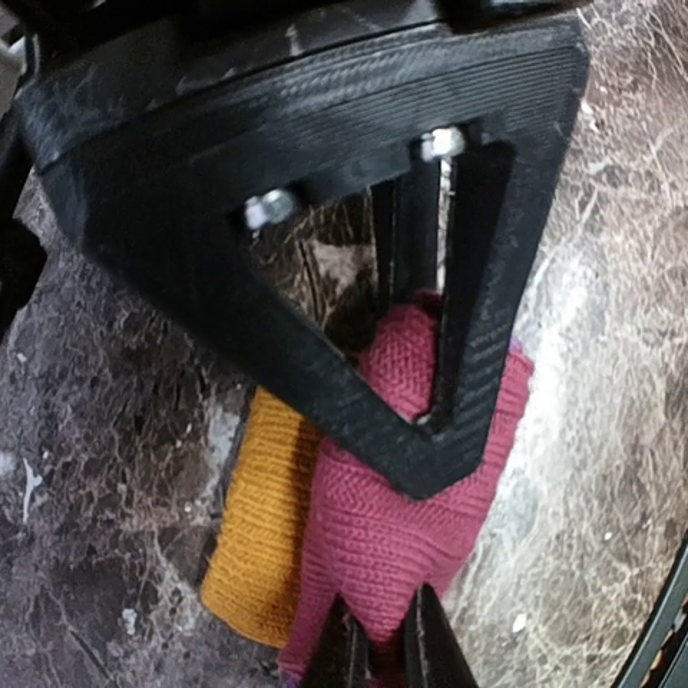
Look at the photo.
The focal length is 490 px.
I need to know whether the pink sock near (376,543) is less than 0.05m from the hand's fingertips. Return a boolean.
true
